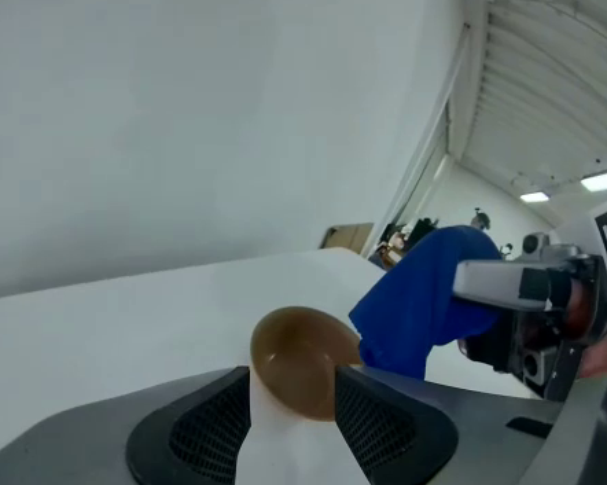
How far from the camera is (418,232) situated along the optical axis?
3.30m

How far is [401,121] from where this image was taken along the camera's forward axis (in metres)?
0.89

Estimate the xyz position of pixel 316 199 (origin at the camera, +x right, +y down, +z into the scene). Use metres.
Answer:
(0.043, -0.139, 0.676)

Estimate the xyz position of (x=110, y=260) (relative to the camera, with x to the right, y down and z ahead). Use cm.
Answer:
(-31.7, 2.1, 26.2)

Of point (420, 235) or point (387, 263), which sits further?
point (420, 235)

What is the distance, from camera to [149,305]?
19.9 centimetres

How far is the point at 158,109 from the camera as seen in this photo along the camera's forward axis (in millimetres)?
227

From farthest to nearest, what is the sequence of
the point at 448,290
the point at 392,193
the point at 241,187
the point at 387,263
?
the point at 387,263, the point at 392,193, the point at 241,187, the point at 448,290

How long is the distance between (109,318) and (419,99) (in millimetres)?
1396

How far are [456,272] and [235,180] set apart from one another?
0.39 meters

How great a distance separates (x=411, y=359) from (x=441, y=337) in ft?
0.09

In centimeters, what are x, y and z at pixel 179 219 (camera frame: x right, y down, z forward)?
(-22.4, -4.7, 34.1)

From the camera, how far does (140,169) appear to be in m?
0.25

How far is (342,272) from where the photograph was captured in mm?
453

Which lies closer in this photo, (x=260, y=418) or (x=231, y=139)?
(x=260, y=418)

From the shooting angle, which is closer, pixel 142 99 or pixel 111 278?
pixel 142 99

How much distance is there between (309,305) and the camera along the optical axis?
1.038ft

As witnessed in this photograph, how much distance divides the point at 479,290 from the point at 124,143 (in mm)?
400

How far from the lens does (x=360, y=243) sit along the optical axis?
131.4 centimetres

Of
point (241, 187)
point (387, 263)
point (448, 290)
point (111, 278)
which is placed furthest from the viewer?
point (387, 263)

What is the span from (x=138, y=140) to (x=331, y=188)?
583 mm

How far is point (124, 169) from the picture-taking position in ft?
0.75

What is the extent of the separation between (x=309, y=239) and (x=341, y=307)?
0.46 meters
